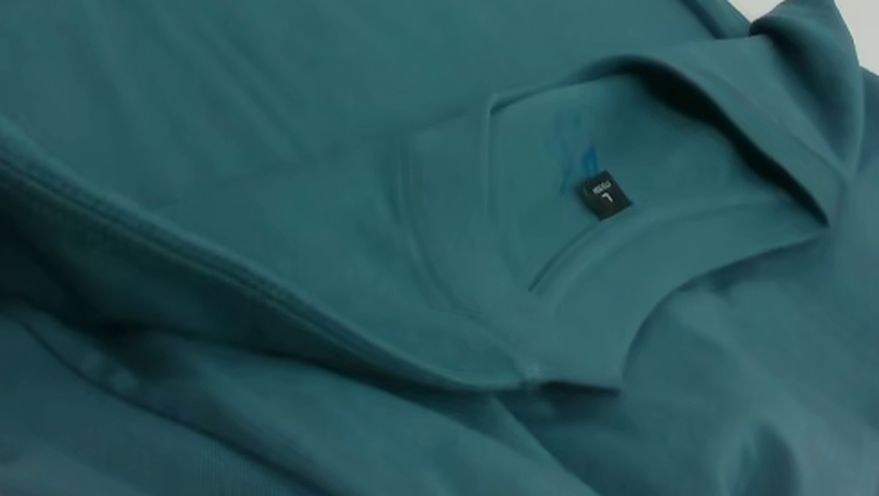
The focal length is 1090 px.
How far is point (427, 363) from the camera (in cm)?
27.9
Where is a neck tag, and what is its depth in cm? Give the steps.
Pixel: (606, 195)
Edges: (587, 177), (616, 213)
Size in the image = sqrt((616 - 587)^2 + (213 - 177)^2) = 46 px
Physical size ≈ 1.6 cm
Distance from the camera = focal length * physical size / size in the image = 1090 * 1.6 / 46 = 37.9 cm
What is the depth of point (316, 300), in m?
0.282
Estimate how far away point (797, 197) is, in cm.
42.0
